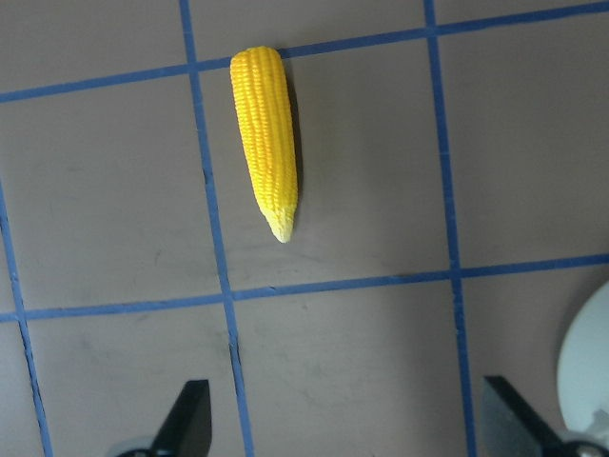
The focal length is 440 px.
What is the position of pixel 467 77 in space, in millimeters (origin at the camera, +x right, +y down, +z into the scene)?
(154, -145, 426)

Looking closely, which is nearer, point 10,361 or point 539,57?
point 539,57

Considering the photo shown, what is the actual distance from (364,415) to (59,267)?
37.1 centimetres

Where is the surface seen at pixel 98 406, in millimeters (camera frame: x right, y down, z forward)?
(-239, 203, 500)

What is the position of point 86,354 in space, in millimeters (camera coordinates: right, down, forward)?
(-250, 143, 494)

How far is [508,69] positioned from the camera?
42.2 centimetres

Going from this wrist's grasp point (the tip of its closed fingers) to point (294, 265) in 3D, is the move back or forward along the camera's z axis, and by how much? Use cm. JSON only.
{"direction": "forward", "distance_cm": 30.2}

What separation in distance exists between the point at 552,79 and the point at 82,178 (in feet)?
1.60

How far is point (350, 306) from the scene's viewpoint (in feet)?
1.51

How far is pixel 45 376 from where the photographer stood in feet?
1.65

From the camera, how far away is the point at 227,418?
48.7 centimetres

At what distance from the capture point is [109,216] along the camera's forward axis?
0.47m

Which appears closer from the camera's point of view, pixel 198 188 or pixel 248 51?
pixel 248 51

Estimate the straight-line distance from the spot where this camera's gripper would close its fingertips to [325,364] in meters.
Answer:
0.32

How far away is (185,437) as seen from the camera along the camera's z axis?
0.384 ft

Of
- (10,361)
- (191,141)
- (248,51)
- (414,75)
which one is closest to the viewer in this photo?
(248,51)

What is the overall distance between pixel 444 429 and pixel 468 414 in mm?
30

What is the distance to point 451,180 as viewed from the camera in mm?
438

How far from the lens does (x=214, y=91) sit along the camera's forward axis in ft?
1.48

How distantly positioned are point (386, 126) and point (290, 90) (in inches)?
4.05

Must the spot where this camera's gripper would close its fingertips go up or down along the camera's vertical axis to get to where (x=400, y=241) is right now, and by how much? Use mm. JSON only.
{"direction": "up", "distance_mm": 45}

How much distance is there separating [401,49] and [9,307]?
50.8cm

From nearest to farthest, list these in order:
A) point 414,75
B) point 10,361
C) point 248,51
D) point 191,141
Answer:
1. point 248,51
2. point 414,75
3. point 191,141
4. point 10,361

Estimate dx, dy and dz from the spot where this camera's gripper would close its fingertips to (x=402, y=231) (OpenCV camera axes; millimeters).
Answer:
(83, -54, 288)

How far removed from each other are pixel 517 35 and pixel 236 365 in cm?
43.7

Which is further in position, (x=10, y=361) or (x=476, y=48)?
(x=10, y=361)

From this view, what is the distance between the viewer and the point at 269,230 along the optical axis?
0.46 m
